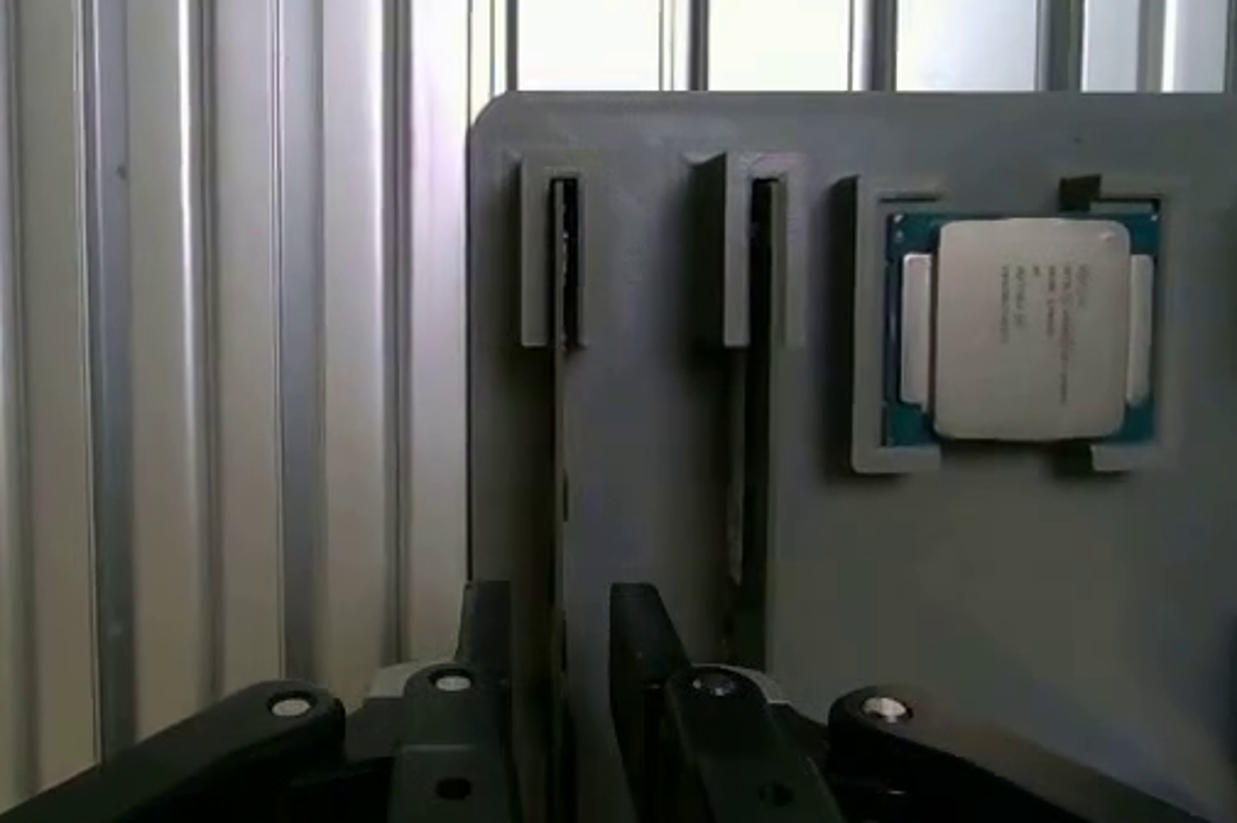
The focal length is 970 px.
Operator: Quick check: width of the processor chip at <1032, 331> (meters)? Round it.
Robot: 0.04 m
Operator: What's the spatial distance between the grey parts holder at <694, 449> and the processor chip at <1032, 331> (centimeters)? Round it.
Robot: 7 cm
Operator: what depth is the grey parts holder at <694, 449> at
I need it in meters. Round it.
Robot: 0.20 m
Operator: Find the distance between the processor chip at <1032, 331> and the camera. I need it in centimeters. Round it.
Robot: 18 cm
